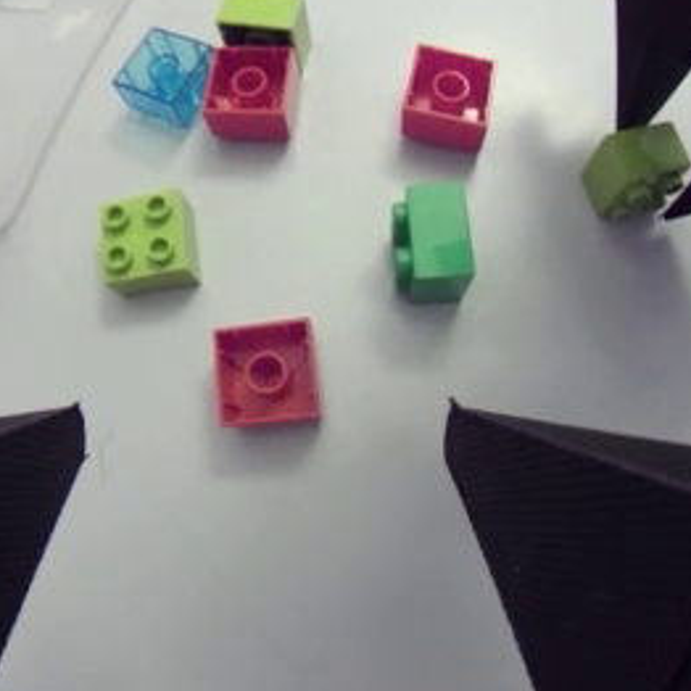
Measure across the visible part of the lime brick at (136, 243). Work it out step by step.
Actual span ~ 3.4 cm
Opposite edges: (99, 247), (193, 238)
Span in pixels = sqrt((193 - 99)**2 + (247 - 238)**2) = 94 px
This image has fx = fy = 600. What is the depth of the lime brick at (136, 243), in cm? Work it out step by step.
Distance = focal length * actual span / span in pixels = 600 * 3.4 / 94 = 21.7 cm
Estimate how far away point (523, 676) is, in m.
0.16
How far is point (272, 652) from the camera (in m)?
0.18
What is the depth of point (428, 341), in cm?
20.1
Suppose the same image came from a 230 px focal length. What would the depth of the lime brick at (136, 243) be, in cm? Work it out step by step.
Distance = focal length * actual span / span in pixels = 230 * 3.4 / 94 = 8.3 cm
